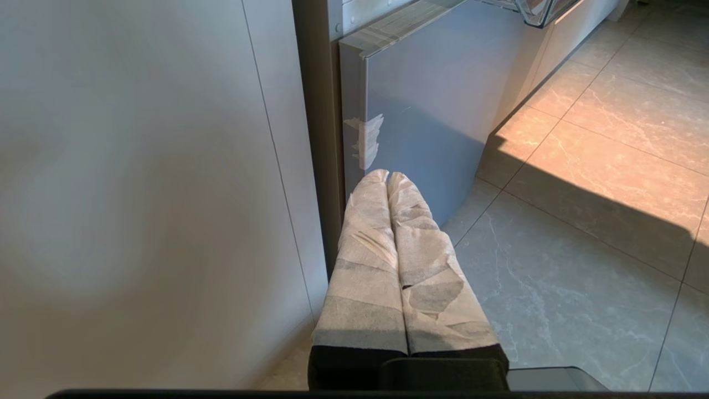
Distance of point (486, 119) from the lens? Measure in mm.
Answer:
About 994 millimetres
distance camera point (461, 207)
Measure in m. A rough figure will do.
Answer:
About 1.30 metres
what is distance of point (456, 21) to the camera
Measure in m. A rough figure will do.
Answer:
About 0.58 metres
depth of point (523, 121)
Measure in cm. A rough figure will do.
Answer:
About 162 centimetres
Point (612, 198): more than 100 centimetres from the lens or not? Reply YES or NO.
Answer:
YES
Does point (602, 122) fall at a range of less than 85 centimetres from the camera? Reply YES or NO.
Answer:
NO
